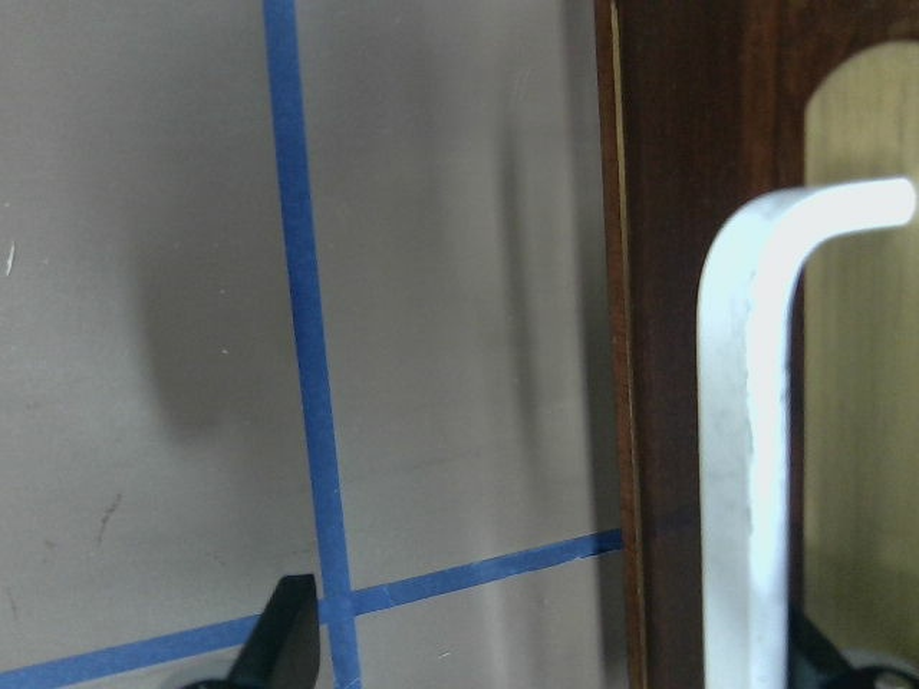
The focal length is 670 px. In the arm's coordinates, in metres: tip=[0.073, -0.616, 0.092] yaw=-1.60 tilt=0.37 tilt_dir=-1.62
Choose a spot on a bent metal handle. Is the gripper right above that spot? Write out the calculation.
Bent metal handle: at (761, 250)
Spot straight below the gripper: (406, 473)
Offset right in the image ≈ 0.035 m
Offset up in the image ≈ 0.079 m
Image right, in the arm's axes = (cos(yaw), sin(yaw)) = (cos(-1.60), sin(-1.60)) = (-0.029, -1.000)
Image up, in the arm's axes = (-sin(yaw), cos(yaw)) = (1.000, -0.029)
Move = offset right × image right + offset up × image up = 0.035 × (-0.029, -1.000) + 0.079 × (1.000, -0.029) = (0.078, -0.037) m
New position = tip + move = (0.073, -0.616) + (0.078, -0.037) = (0.151, -0.653) m
Length of the move = √(0.078² + (-0.037)²) = 0.086 m
Lined up (within 0.02 m)? 0.086 ≥ 0.02, so no
